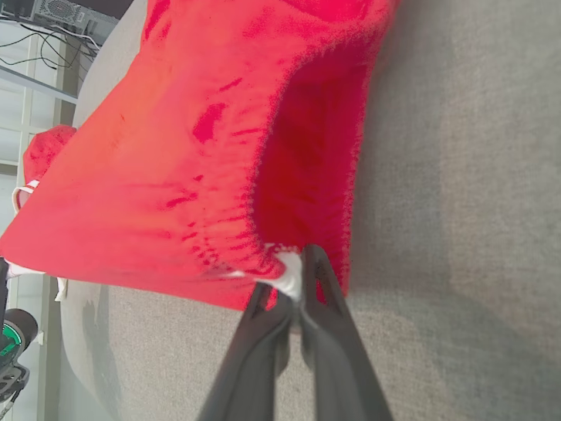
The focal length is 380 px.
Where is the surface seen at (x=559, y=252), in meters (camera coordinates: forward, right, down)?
(0.100, 0.074, 0.011)

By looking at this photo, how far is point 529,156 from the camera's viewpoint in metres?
0.106

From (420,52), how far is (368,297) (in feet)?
0.300

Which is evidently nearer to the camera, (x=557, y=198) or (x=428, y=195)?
(x=557, y=198)

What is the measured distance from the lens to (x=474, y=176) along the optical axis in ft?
0.383

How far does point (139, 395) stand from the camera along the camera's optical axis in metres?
0.297

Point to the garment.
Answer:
(215, 125)

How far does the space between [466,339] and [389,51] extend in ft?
0.345

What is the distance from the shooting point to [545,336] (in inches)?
3.98

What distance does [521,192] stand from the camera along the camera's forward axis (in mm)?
107

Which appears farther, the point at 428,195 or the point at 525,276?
the point at 428,195

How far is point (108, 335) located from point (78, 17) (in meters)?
1.054

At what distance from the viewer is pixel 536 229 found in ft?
0.341

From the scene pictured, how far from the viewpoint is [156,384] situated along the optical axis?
27.2 centimetres

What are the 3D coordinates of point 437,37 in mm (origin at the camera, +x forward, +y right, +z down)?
(130, 55, -61)

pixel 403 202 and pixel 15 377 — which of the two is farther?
pixel 15 377

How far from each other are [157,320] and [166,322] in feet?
0.045

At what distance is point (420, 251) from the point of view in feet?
0.420
